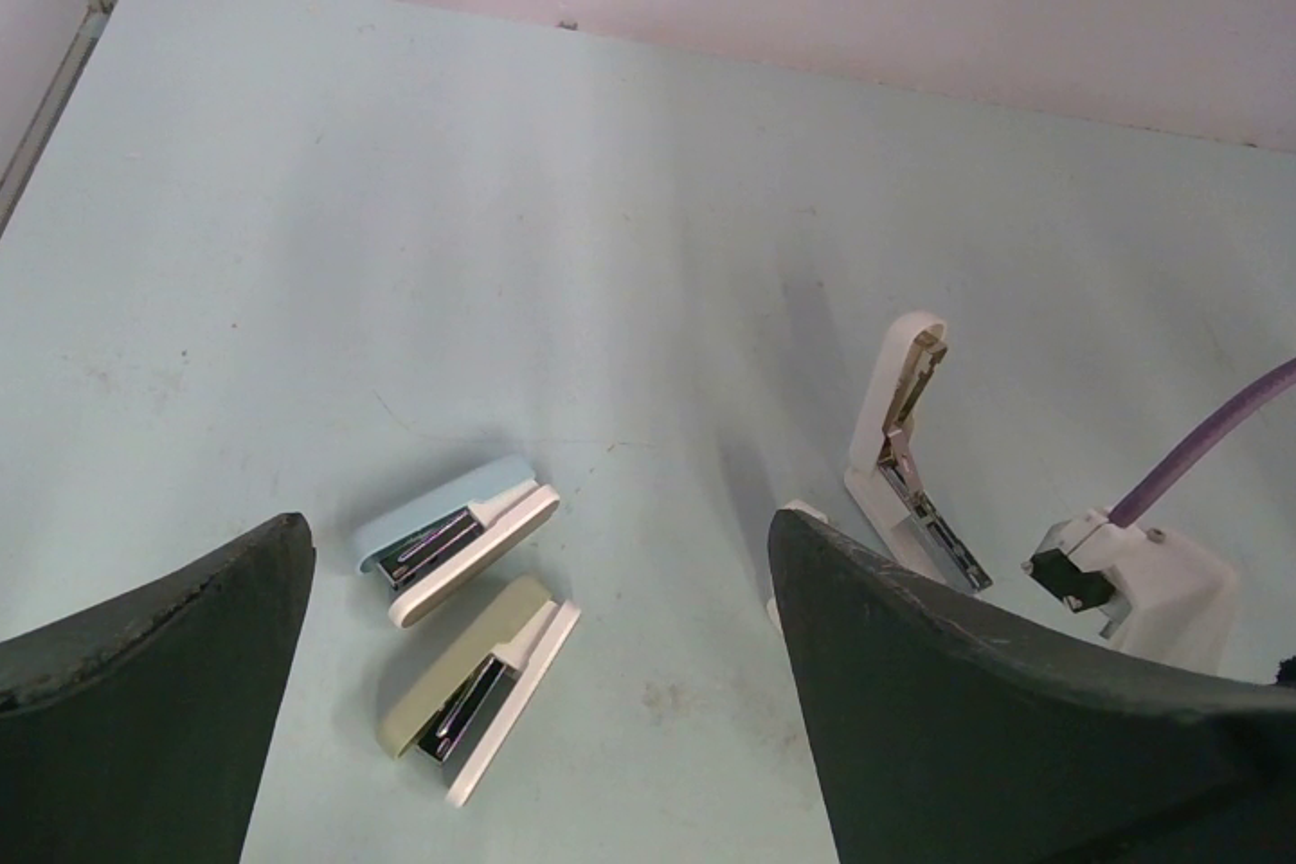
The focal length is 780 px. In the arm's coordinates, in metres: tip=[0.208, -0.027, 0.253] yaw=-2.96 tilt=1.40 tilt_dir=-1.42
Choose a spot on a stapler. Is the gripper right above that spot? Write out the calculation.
Stapler: pixel (459, 526)
Going straight down, the gripper lands at: (468, 724)
Offset right in the picture ≈ -0.008 m
Offset up in the picture ≈ 0.093 m
Picture right, in the arm's axes = (cos(yaw), sin(yaw)) = (cos(-2.96), sin(-2.96)) = (-0.984, -0.181)
Picture up, in the arm's axes = (-sin(yaw), cos(yaw)) = (0.181, -0.984)
Move = offset right × picture right + offset up × picture up = -0.008 × (-0.984, -0.181) + 0.093 × (0.181, -0.984) = (0.025, -0.090) m
Goal = tip + move = (0.208, -0.027) + (0.025, -0.090) = (0.233, -0.117) m
Distance to move = √(0.025² + (-0.090)²) = 0.093 m
Lined up (within 0.02 m)? 0.093 ≥ 0.02, so no
